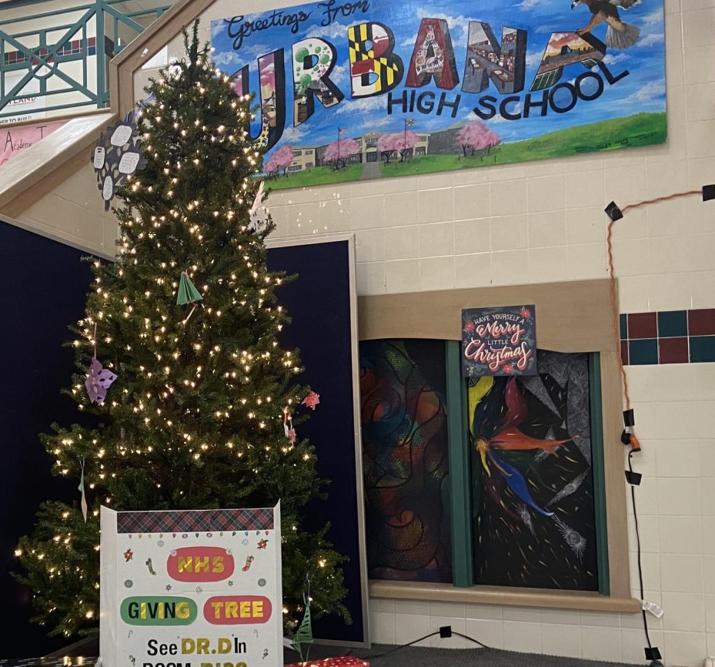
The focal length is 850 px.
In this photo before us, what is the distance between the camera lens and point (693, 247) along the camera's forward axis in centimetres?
405

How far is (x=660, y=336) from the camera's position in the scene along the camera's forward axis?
13.3 feet

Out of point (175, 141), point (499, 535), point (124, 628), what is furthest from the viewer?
point (499, 535)

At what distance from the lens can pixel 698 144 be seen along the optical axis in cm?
408

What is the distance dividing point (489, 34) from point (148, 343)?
2.38m

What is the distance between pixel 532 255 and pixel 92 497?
96.7 inches

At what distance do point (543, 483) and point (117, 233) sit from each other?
2681mm

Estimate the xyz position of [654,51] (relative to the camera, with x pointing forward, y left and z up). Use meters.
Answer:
(4.15, -1.42, 1.35)

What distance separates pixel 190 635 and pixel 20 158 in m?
2.62

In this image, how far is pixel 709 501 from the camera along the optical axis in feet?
12.9

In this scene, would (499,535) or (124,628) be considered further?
(499,535)

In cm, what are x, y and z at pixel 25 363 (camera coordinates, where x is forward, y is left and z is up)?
(378, 150, -13)

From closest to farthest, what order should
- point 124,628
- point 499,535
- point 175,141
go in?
point 124,628, point 175,141, point 499,535

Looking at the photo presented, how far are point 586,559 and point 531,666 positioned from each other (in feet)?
1.96

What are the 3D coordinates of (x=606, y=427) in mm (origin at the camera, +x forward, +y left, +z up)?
(4103, -1194, -453)

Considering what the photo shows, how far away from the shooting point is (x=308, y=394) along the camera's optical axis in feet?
12.8

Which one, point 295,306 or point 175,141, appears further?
point 295,306

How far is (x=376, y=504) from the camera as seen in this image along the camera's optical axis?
14.7 ft

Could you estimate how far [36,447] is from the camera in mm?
3814

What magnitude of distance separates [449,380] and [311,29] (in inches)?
81.1

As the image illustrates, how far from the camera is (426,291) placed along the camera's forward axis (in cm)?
440

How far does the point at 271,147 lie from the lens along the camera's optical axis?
4741 mm
